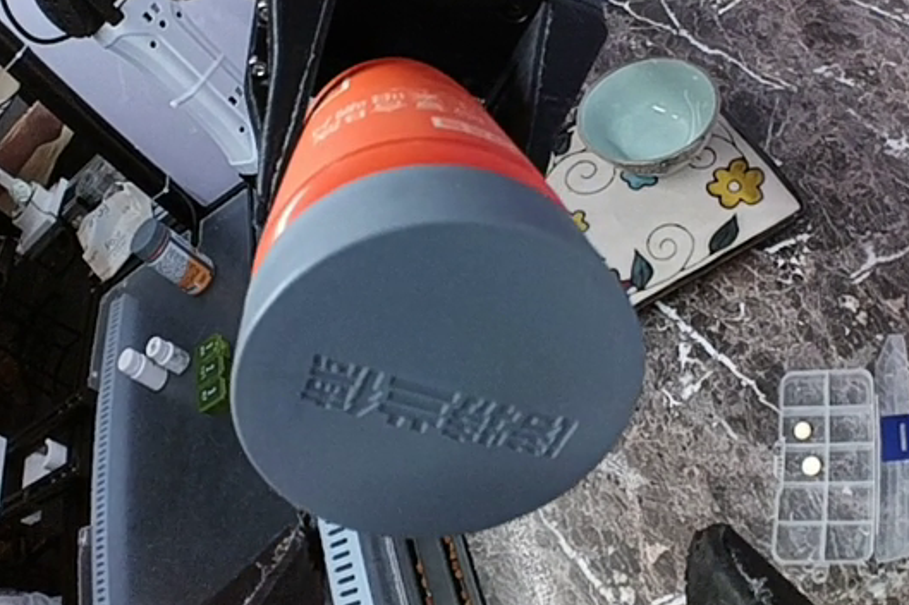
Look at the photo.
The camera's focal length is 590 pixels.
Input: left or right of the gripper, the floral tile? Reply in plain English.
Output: It's right for the floral tile.
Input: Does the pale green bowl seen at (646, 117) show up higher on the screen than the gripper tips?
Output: Yes.
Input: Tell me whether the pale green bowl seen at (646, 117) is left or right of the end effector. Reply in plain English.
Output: Looks like right.
